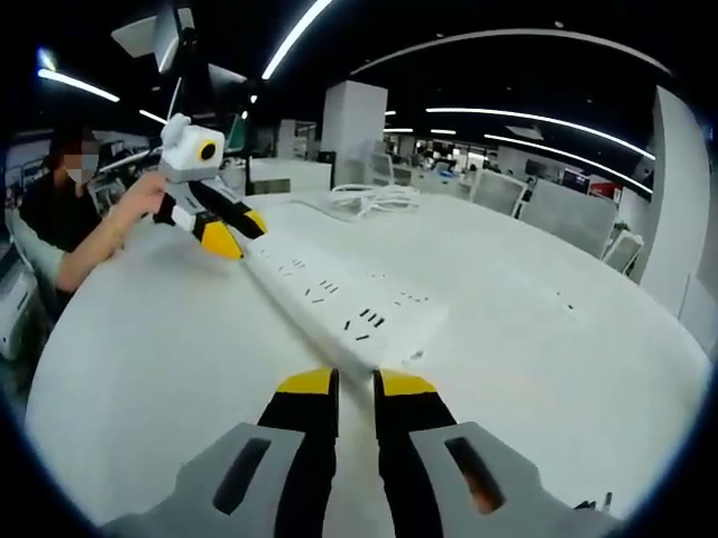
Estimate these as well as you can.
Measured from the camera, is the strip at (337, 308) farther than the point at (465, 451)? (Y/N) Y
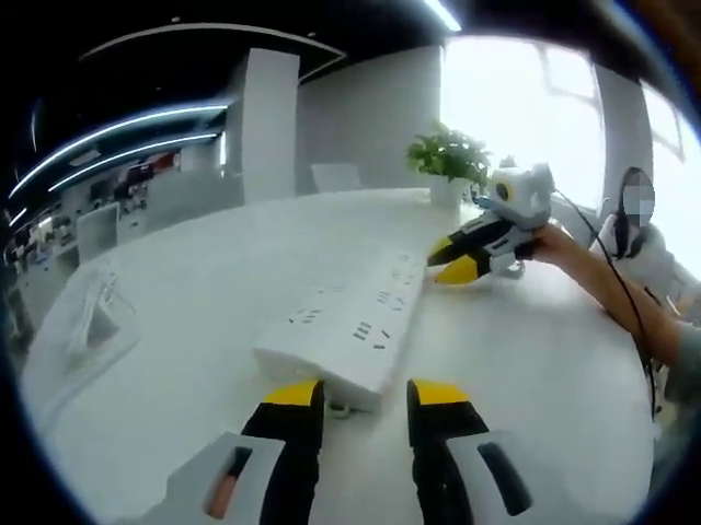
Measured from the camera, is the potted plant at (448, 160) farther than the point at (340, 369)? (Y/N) Y
